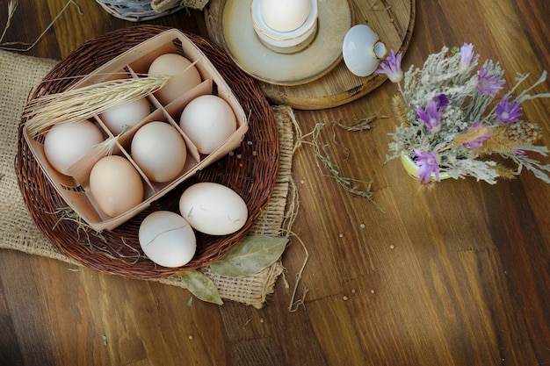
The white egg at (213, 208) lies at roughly 0.674 m from the camera.
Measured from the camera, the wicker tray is 0.720 m away.
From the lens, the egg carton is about 0.687 m away.
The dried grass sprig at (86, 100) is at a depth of 0.667 m.
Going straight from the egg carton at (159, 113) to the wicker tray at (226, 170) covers 0.079 m.
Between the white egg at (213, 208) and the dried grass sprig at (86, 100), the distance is 0.134 m.
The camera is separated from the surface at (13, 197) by 0.729 m.
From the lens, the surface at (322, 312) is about 0.733 m away.
